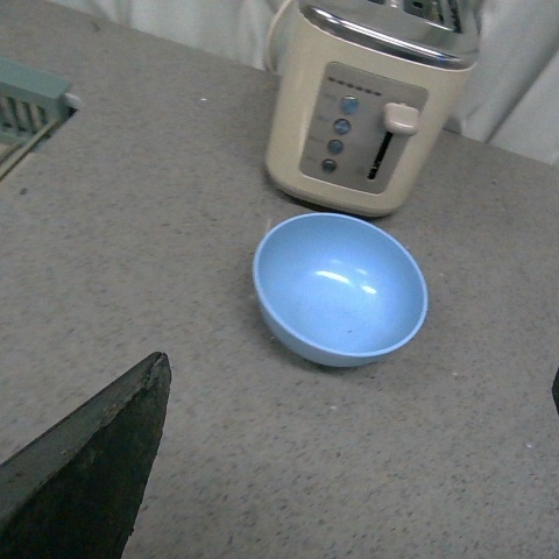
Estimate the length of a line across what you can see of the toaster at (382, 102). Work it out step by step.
Real size ≈ 14.2 cm
Edges: (281, 85), (449, 114)
Size in pixels = sqrt((449 - 281)^2 + (114 - 85)^2) = 170 px
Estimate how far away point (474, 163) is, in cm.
61.0
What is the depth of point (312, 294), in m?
0.401
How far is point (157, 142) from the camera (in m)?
0.486
